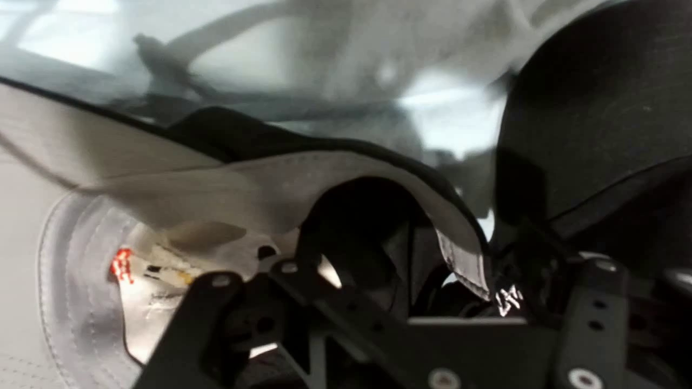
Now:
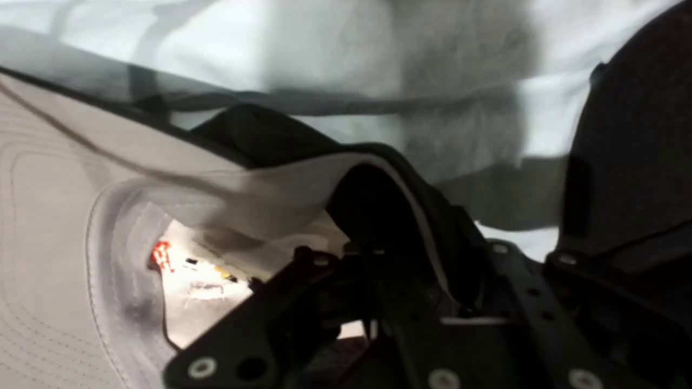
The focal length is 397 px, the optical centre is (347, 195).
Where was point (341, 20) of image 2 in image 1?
[300, 34]
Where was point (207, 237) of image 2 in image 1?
[173, 240]
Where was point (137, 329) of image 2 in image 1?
[95, 345]
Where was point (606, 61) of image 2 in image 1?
[518, 72]
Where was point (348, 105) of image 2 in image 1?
[308, 110]
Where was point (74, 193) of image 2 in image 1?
[29, 203]
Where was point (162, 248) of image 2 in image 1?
[123, 257]
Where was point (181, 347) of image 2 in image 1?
[143, 361]
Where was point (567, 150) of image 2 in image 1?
[495, 146]
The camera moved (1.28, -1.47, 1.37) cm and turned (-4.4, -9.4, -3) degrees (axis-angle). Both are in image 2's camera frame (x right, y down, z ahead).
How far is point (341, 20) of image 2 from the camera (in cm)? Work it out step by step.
Same point in image 1: (300, 34)
Lens distortion: small
Without the rotation = (300, 34) rotated by (4.4, 9.4, 3) degrees = (374, -3)
Shift in x = 374 - 341 = 33 px
Pixels from centre = 374 - 347 = 27 px
Depth = (focal length * move right - pixels from centre * move ahead) / shift = (397 * 1.28 - 27 * 1.37) / 33 = (508.16 - 36.99) / 33 = 471.17 / 33 = 14.3 cm
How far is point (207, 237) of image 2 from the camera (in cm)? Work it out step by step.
Same point in image 1: (173, 240)
Lens distortion: small
Without the rotation = (173, 240) rotated by (4.4, 9.4, 3) degrees = (245, 201)
Shift in x = 245 - 207 = 38 px
Pixels from centre = 245 - 347 = -102 px
Depth = (focal length * move right - pixels from centre * move ahead) / shift = (397 * 1.28 - (-102) * 1.37) / 38 = (508.16 - (-139.74)) / 38 = 647.9 / 38 = 17.1 cm
